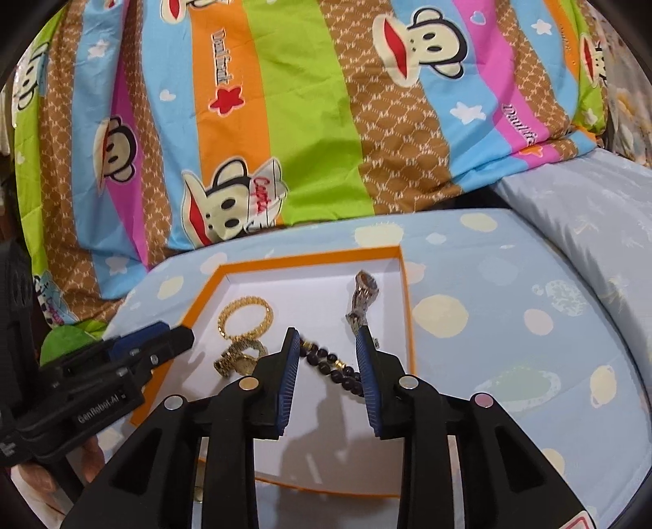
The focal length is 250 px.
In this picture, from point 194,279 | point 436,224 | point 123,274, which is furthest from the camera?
point 123,274

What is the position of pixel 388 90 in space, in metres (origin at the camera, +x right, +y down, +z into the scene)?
(0.107, -0.325, 0.349)

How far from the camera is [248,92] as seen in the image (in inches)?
14.15

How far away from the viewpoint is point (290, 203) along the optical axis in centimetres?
40.3

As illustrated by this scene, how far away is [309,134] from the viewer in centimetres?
36.2

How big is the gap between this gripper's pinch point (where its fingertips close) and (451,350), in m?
0.101

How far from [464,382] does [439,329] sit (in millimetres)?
51

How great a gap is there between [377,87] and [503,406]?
0.473 metres

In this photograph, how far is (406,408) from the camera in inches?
2.68

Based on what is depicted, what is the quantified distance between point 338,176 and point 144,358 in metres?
0.359

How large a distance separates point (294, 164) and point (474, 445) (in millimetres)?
413

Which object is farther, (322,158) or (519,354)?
(322,158)

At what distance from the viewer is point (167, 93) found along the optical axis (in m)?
0.328

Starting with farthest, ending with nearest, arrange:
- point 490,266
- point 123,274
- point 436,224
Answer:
1. point 123,274
2. point 436,224
3. point 490,266

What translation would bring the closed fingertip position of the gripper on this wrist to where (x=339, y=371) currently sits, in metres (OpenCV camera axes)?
(0.007, 0.033, 0.041)

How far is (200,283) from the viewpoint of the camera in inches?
12.55

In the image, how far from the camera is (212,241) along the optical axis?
0.432m

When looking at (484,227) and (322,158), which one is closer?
(484,227)

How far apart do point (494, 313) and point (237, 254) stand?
33.2 cm

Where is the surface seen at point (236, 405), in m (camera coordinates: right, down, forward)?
(-0.027, 0.040, 0.065)

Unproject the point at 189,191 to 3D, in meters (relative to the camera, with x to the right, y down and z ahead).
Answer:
(-0.253, -0.152, 0.394)

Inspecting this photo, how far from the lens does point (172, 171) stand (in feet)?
1.309

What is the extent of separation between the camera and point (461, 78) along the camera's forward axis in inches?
12.30

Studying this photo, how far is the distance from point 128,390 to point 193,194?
389mm

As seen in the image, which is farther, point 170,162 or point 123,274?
point 123,274

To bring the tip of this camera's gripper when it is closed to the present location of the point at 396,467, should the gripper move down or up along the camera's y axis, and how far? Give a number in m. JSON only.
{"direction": "down", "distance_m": 0.078}

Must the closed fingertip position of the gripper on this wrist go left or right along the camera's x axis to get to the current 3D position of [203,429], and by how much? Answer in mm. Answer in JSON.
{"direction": "left", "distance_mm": 41}
